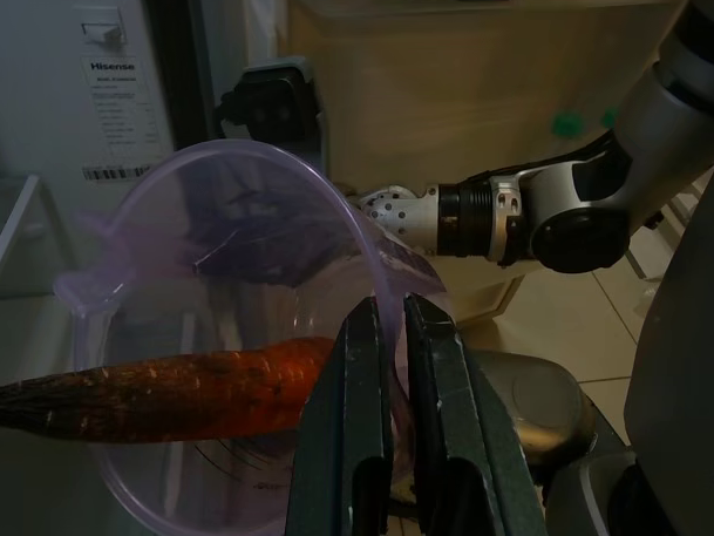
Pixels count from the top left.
Subtracting the depth of point column 262, row 452 from that of point column 174, row 27 gives 21.7 cm.
The camera's distance to point column 244, row 36 is greater than its distance to point column 577, row 195 by 5.5 cm.
From the viewpoint of this photo, point column 632, row 170 is 28.4 cm away.
Along the camera's viewing axis, point column 651, row 211 is 29.7 cm out.
Point column 81, row 317 appears at a camera distance of 13.4 cm.
The distance from point column 632, row 170 to point column 244, row 36 is 29.5 cm.
